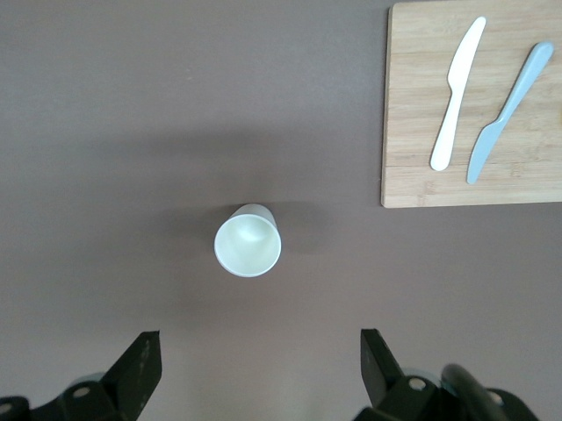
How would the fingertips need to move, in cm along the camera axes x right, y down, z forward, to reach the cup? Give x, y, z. (-3.4, -2.4, 28.1)
